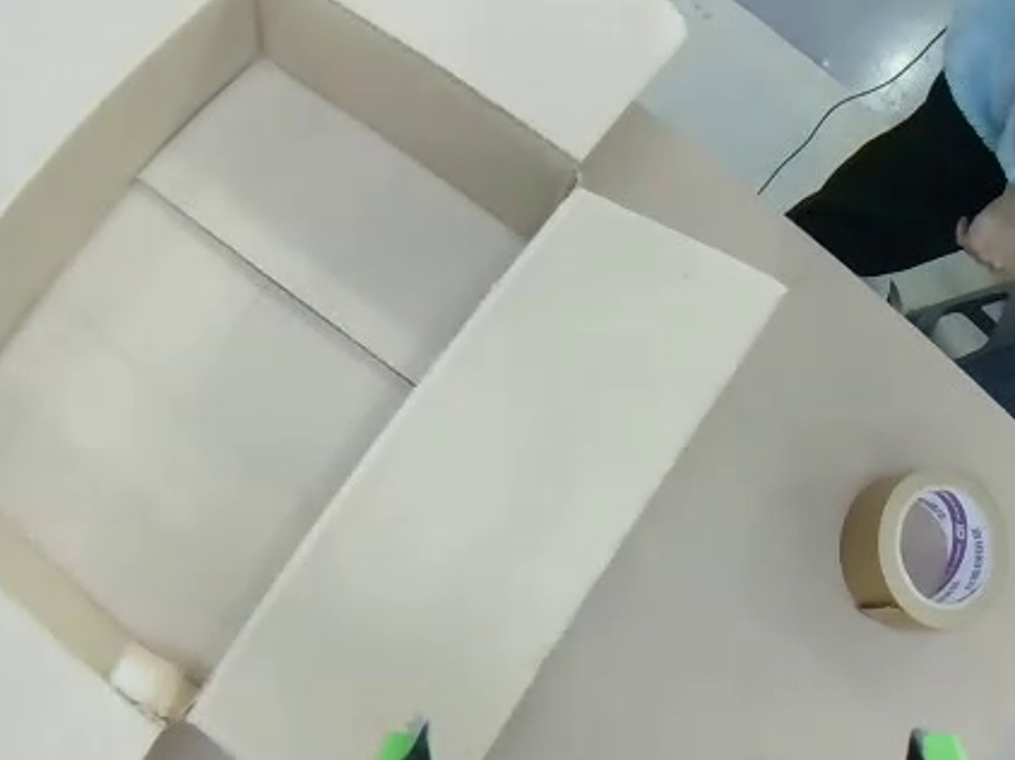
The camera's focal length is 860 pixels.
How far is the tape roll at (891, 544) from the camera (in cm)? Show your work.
Real size ~ 10.2 cm
Edge pixels: (916, 625), (929, 471)
Apparent size = sqrt((929 - 916)**2 + (625 - 471)**2) = 155 px
Depth = focal length * real size / apparent size = 860 * 10.2 / 155 = 56.6 cm
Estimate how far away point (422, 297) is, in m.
0.512
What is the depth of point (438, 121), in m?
0.468
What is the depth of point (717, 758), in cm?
53.6
